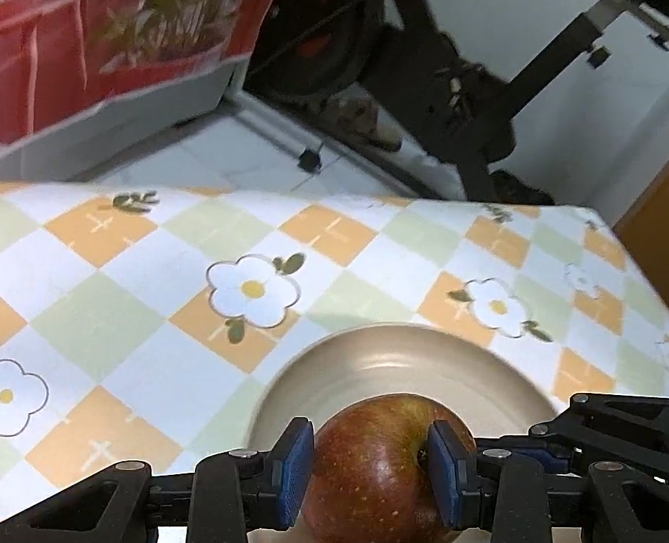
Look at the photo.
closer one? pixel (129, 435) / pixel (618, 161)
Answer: pixel (129, 435)
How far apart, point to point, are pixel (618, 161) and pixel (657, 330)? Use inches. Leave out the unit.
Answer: 38.4
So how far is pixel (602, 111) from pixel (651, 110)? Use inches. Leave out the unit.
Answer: 5.3
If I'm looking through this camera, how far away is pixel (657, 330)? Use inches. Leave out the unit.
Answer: 16.5
